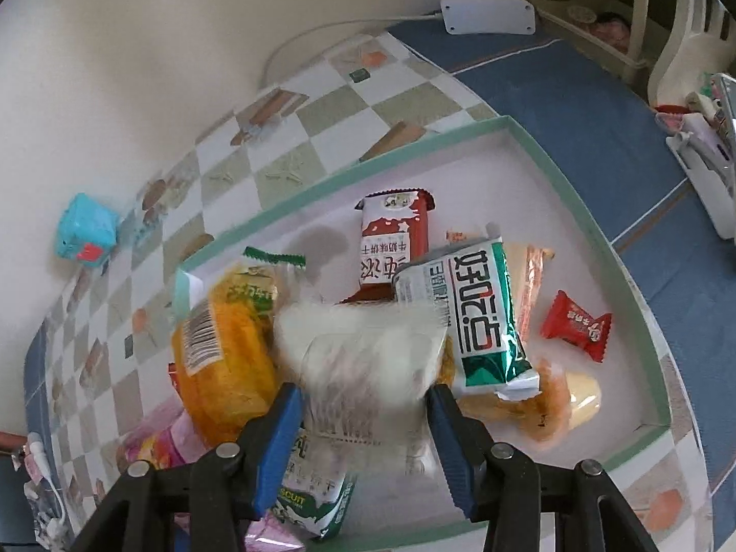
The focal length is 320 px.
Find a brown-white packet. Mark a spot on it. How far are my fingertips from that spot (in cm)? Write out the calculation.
Where the fingertips would meet: at (363, 394), depth ≈ 12.9 cm
Brown-white packet: at (391, 239), depth ≈ 18.2 cm
Ahead = object depth − fingertip depth = 18.2 − 12.9 = 5.3 cm
Right of the fingertips ≈ 1.7 cm
Down from the fingertips ≈ -7.6 cm
Total distance = √(ahead² + right² + down²) = √(5.3² + 1.7² + (-7.6)²) = 9.4 cm
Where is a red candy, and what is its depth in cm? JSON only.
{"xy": [578, 329], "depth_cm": 14.4}
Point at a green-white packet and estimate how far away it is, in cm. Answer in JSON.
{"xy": [483, 316], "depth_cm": 11.7}
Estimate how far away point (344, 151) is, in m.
0.249
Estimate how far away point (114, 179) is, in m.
0.330
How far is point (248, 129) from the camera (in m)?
0.310
